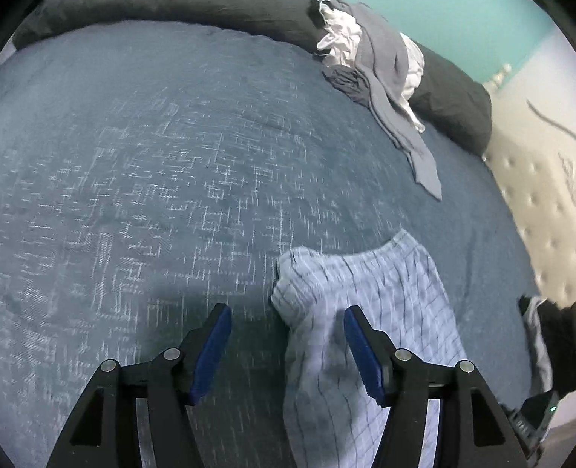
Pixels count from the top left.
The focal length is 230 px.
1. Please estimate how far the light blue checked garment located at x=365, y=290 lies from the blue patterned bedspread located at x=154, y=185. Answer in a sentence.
I get 6.8 inches.
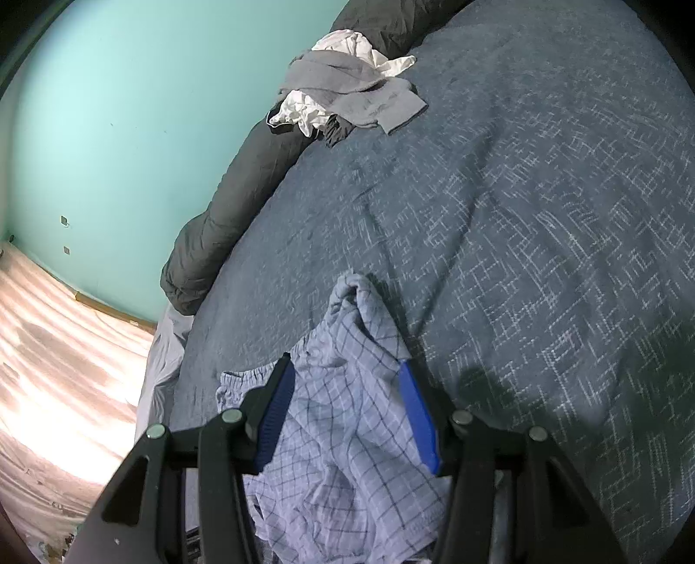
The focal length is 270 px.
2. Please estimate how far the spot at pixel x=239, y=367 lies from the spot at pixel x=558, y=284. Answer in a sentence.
I get 17.0 inches.
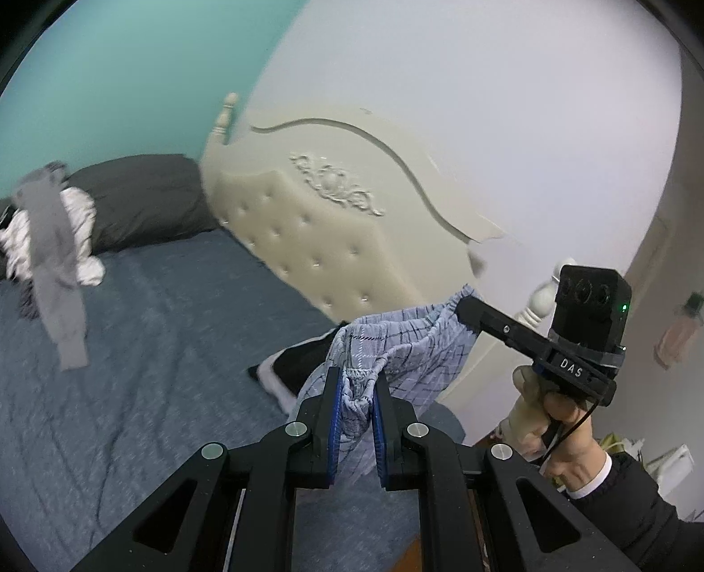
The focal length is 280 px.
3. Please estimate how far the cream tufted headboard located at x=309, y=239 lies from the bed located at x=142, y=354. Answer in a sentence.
I get 23.0 inches.
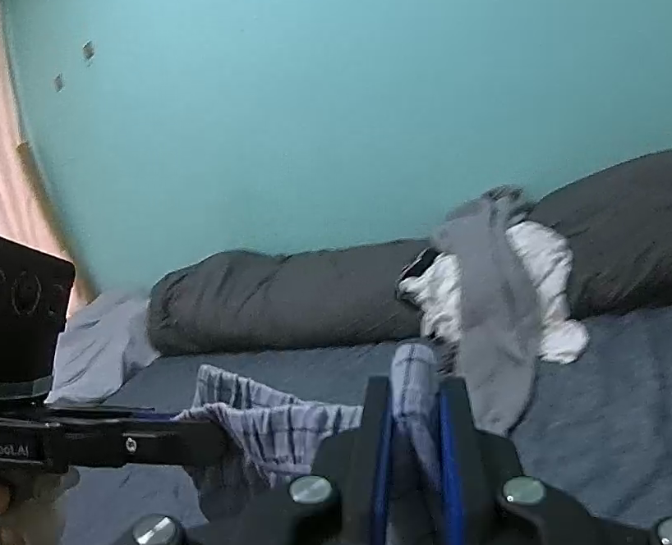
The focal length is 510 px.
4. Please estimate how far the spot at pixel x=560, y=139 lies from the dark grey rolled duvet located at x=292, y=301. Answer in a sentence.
I get 32.5 inches.
